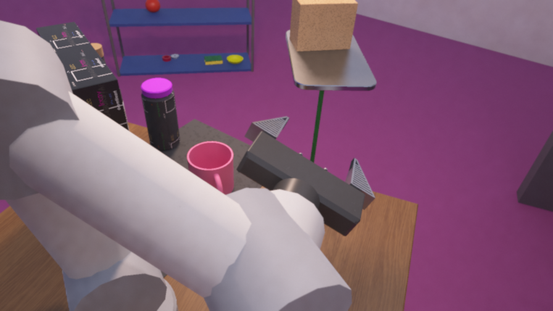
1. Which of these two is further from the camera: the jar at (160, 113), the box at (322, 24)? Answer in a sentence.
The jar is the more distant one.
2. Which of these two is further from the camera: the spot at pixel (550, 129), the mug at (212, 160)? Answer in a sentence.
The spot at pixel (550, 129) is the more distant one.
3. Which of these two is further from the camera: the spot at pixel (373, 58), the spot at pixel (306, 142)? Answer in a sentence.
The spot at pixel (373, 58) is the more distant one.
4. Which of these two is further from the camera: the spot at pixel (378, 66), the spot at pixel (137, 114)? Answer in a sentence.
The spot at pixel (378, 66) is the more distant one.
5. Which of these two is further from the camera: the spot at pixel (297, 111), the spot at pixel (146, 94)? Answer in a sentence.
The spot at pixel (297, 111) is the more distant one.
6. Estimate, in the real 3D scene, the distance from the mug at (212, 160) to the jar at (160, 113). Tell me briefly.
Straight line: 0.14 m.
